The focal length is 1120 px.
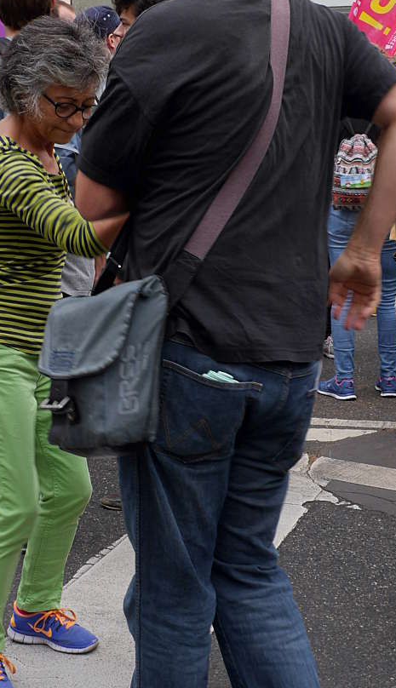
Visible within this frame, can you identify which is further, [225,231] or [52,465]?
[52,465]

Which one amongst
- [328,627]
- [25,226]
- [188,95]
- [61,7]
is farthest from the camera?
[61,7]

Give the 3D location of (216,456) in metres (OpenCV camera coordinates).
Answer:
(0.04, 0.23, 2.31)

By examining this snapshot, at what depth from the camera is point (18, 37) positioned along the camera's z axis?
3000 millimetres

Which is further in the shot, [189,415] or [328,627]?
[328,627]

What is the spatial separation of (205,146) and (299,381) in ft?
1.74

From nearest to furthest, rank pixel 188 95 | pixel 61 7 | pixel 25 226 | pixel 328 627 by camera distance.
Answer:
pixel 188 95, pixel 25 226, pixel 328 627, pixel 61 7

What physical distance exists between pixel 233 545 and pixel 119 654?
1075 mm

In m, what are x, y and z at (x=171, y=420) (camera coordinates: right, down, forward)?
(-0.05, 0.16, 2.28)

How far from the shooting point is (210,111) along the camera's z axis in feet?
7.16

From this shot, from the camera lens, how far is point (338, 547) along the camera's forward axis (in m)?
4.30

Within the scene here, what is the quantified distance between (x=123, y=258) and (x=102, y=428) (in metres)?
0.39

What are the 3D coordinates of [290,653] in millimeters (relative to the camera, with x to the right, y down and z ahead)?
(200, 667, 2421)

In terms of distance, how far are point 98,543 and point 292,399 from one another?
2137 mm

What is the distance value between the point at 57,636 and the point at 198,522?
121cm

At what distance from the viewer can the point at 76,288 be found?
3.74 metres

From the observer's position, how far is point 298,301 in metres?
2.31

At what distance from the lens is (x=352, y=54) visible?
7.66ft

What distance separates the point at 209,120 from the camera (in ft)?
7.18

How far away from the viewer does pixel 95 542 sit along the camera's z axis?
431 centimetres

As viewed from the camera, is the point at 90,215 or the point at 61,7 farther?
the point at 61,7

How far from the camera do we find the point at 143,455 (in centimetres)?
234

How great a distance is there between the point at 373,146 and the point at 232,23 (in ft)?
16.1
